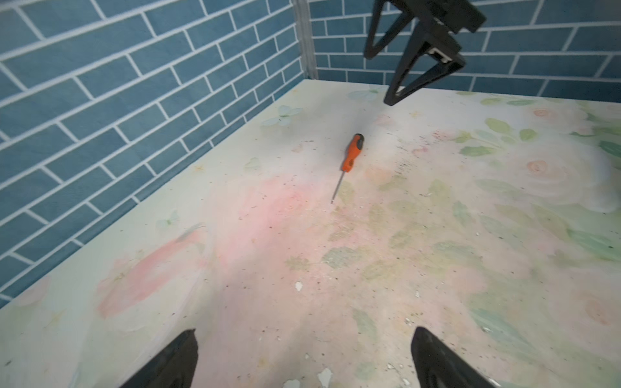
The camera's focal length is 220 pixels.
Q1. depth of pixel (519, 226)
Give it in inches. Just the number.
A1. 10.4

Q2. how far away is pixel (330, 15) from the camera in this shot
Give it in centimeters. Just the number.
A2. 59.3

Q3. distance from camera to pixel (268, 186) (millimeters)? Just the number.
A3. 404

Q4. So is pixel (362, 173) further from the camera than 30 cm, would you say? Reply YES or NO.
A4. YES

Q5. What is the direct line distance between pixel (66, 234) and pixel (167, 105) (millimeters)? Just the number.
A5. 302

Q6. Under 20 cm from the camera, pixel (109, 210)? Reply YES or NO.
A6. NO

